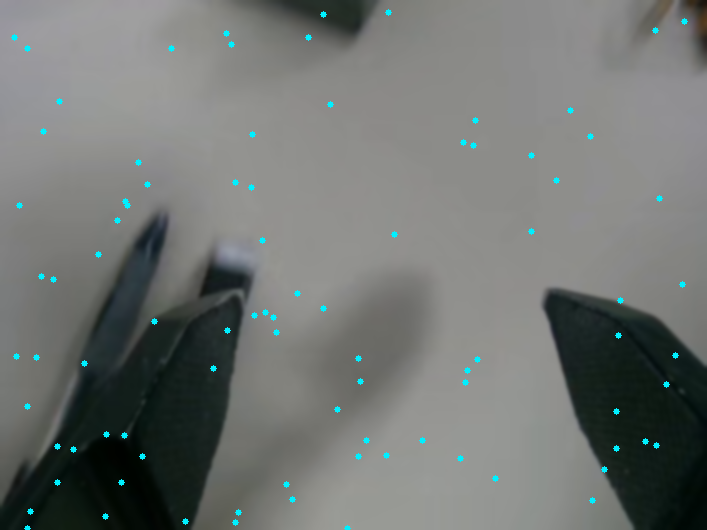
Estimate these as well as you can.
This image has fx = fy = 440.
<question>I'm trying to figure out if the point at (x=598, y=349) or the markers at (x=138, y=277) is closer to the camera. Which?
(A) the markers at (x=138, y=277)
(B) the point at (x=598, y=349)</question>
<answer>B</answer>
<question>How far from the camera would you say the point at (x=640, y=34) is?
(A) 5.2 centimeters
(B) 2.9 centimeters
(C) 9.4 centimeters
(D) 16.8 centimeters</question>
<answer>D</answer>
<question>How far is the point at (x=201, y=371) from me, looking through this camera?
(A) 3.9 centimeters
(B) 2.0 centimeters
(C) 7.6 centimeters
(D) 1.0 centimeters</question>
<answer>C</answer>
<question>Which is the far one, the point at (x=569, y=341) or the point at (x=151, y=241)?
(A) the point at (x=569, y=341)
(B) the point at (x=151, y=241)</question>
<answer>B</answer>
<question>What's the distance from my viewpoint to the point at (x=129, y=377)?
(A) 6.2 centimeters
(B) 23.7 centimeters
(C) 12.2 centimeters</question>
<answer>A</answer>
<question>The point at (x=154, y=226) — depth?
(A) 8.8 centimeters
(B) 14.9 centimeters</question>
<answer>B</answer>
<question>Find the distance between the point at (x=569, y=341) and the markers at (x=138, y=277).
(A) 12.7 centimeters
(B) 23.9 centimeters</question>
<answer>A</answer>
